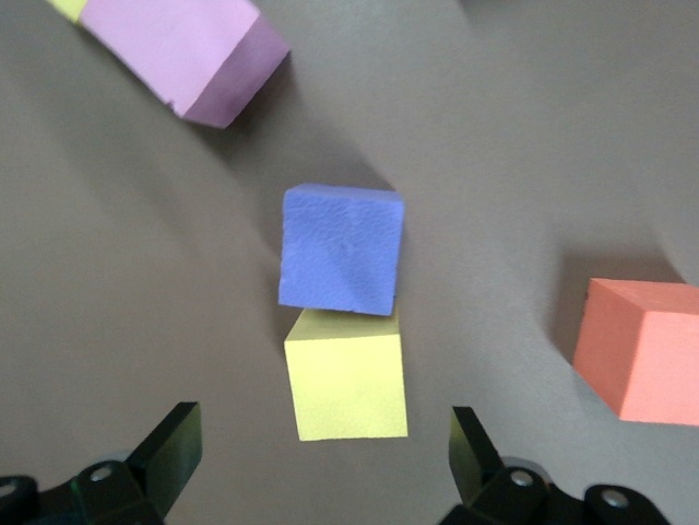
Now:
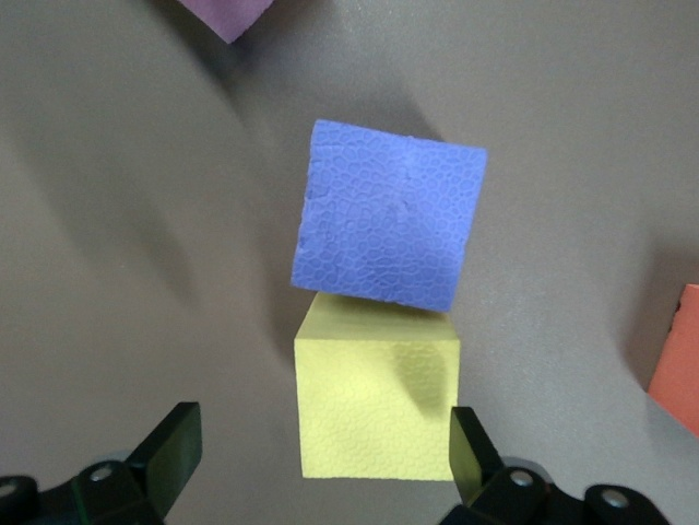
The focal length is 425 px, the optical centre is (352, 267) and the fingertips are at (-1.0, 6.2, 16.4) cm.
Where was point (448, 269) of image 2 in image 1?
[386, 285]
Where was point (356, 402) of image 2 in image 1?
[332, 383]
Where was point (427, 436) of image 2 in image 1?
[385, 405]
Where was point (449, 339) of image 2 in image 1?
[393, 334]
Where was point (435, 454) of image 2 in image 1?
[392, 417]
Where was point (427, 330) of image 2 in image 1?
[379, 328]
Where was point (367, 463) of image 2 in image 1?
[344, 427]
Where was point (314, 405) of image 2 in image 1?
[302, 387]
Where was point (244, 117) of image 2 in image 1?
[240, 179]
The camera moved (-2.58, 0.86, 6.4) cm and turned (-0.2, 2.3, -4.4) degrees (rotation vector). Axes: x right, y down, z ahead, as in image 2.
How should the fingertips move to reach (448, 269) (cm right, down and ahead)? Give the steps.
Same point in image 1: (386, 285)
Lens distortion: small
Corrected for the turn = (386, 285) rotated by (0.2, -2.3, 4.4) degrees = (367, 285)
Parallax in x = 367 - 448 = -81 px
Pixels from centre = 367 - 352 = 15 px
Depth = (focal length * move right - pixels from centre * move ahead) / parallax = (425 * (-2.58) - 15 * 6.4) / (-81) = (-1096.5 - 96) / (-81) = -1192.5 / (-81) = 14.7 cm
Right of the camera = (x - centre x) * depth / focal length = (448 - 352) * 14.7 / 425 = 3.3 cm
Down from the camera = (y - centre y) * depth / focal length = (269 - 267) * 14.7 / 425 = 0.1 cm
Offset = (right, down, depth) - fingertips = (3.3, 0.1, 14.7) - (-1.0, 6.2, 16.4) = (4.3, -6.1, -1.7) cm
Would the fingertips close on that exact spot? no
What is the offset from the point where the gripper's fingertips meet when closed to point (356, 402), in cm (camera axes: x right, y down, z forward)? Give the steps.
Same point in image 1: (332, 383)
Lens distortion: small
Corrected for the turn = (332, 383) rotated by (0.2, -2.3, 4.4) degrees = (306, 379)
Parallax in x = 306 - 356 = -50 px
Pixels from centre = 306 - 352 = -46 px
Depth = (focal length * move right - pixels from centre * move ahead) / parallax = (425 * (-2.58) - (-46) * 6.4) / (-50) = (-1096.5 - (-294.4)) / (-50) = -802.1 / (-50) = 16.0 cm
Right of the camera = (x - centre x) * depth / focal length = (356 - 352) * 16.0 / 425 = 0.2 cm
Down from the camera = (y - centre y) * depth / focal length = (402 - 267) * 16.0 / 425 = 5.1 cm
Offset = (right, down, depth) - fingertips = (0.2, 5.1, 16.0) - (-1.0, 6.2, 16.4) = (1.2, -1.1, -0.4) cm
Would the fingertips close on that exact spot? maybe
